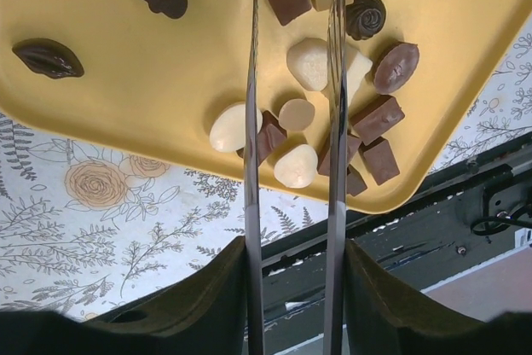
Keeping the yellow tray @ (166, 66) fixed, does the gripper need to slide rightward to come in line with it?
no
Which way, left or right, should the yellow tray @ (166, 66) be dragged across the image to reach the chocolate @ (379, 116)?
right
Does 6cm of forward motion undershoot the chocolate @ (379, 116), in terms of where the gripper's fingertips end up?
yes
